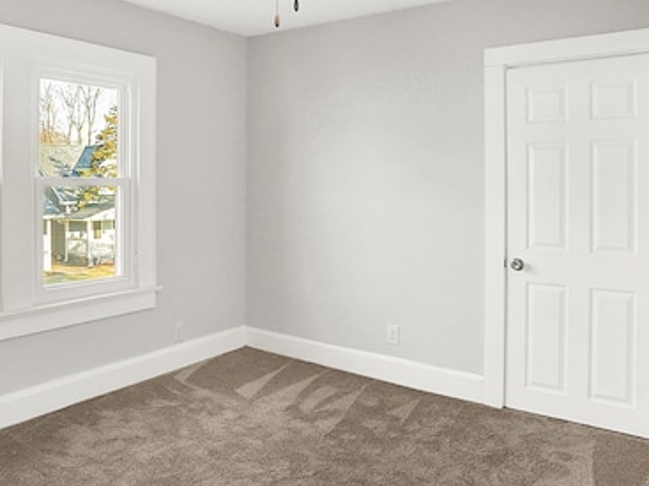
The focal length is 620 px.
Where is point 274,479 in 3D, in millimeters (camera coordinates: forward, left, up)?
(2886, 234, -1065)

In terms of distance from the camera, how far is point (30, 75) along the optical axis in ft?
10.5

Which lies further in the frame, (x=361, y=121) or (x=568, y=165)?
(x=361, y=121)

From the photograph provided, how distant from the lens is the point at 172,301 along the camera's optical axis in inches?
169

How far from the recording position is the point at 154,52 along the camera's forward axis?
398cm

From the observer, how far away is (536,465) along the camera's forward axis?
316cm

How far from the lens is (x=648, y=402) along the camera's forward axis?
3520 mm

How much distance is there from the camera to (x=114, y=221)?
391 cm

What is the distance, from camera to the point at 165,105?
4105mm

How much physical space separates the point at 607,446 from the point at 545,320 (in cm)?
71

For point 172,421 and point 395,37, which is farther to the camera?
point 395,37

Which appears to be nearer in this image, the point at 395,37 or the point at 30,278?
the point at 30,278

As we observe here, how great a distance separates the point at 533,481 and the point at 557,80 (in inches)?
83.5

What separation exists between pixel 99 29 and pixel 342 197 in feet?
6.49

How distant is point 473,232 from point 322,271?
1.16m

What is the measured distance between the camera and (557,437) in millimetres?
3498

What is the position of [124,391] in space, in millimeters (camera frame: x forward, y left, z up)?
(3887, 1269, -934)

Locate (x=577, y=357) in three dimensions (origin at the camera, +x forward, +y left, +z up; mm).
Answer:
(3703, -1405, -633)

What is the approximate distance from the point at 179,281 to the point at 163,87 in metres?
1.37

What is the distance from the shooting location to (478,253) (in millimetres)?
3923

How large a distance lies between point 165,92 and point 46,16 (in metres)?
0.97
